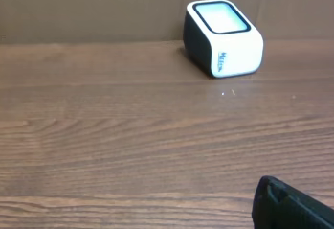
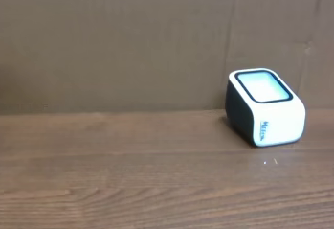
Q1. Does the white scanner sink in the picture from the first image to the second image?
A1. yes

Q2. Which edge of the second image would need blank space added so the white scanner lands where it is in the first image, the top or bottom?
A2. bottom

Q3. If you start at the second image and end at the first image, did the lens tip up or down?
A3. down

